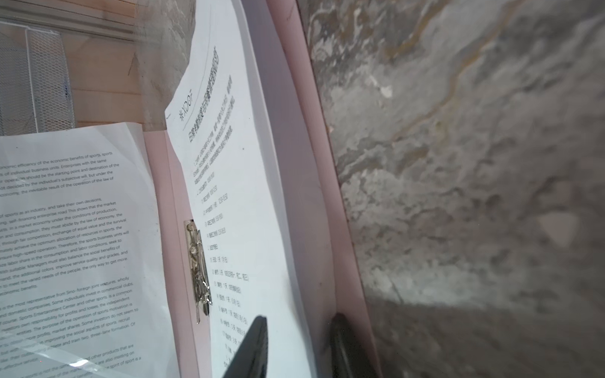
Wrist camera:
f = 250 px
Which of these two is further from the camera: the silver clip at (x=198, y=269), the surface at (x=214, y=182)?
The silver clip at (x=198, y=269)

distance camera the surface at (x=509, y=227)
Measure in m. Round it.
0.05 m

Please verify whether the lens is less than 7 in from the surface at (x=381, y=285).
Yes

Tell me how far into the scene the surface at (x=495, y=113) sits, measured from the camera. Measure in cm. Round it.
5 cm

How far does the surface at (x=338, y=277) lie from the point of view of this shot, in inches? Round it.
4 in

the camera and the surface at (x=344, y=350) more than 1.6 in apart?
Yes

